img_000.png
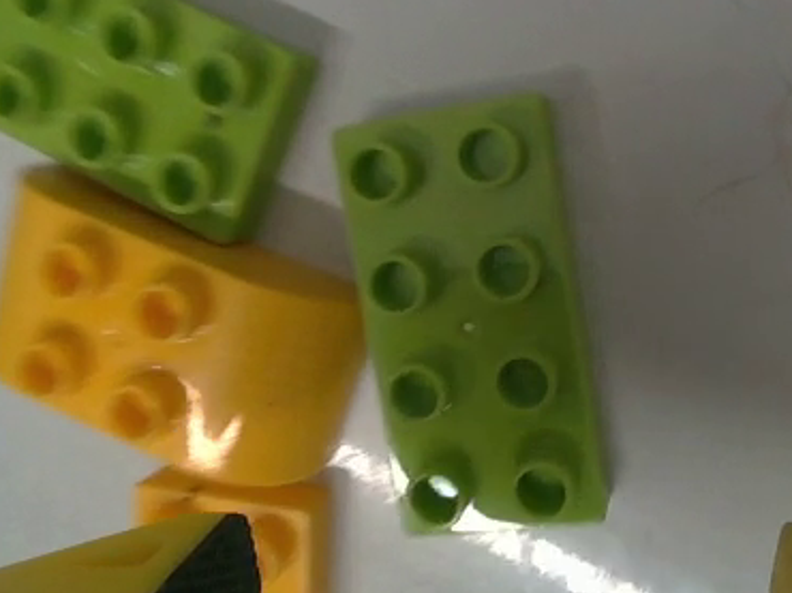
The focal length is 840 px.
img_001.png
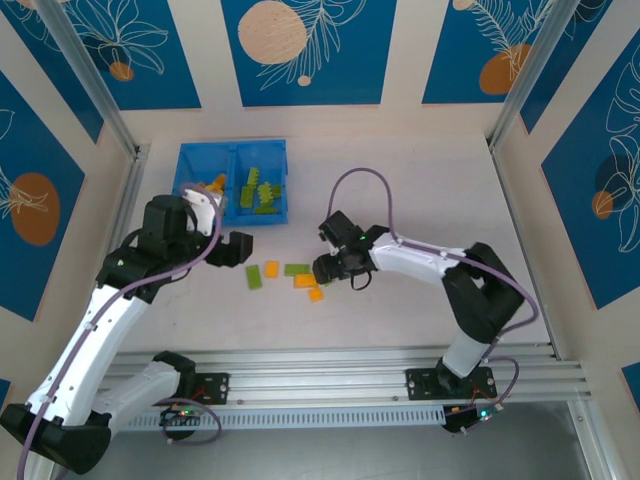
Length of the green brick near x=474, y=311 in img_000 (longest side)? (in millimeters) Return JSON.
{"value_mm": 62}
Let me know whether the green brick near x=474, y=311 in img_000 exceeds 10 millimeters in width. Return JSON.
{"value": true}
